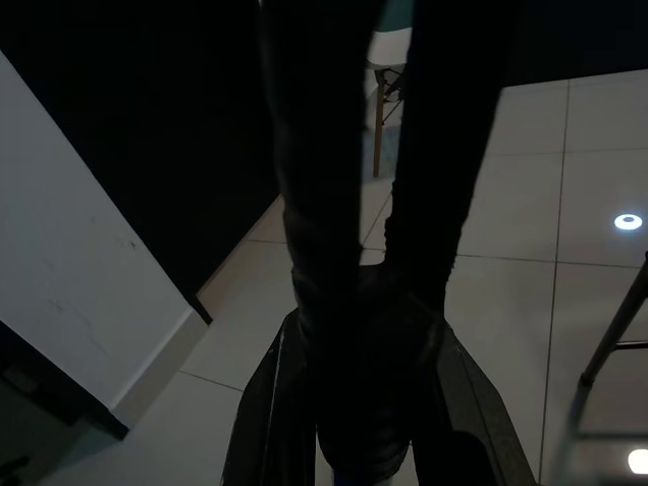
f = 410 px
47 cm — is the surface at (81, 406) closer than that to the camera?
No
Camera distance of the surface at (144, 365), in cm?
105.5 cm
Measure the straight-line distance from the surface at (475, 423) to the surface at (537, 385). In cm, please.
90.7 cm
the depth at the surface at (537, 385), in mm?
836 mm
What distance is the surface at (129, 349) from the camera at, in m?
1.019 m
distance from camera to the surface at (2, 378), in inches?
38.4 in
